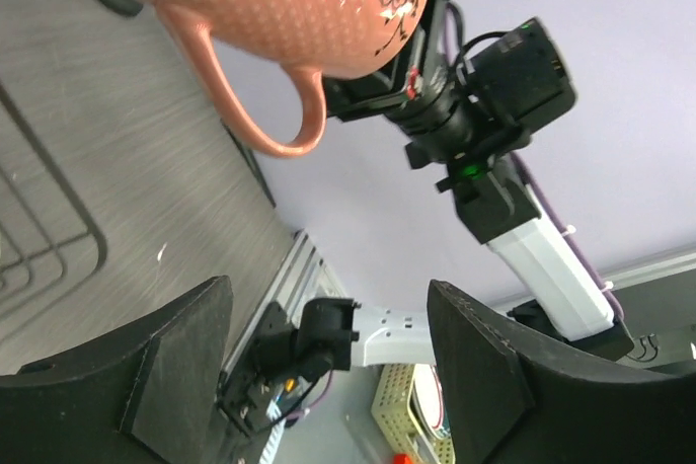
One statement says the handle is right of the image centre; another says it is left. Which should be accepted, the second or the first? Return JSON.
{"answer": "the second"}
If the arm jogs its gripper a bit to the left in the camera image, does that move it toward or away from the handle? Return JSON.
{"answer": "toward"}
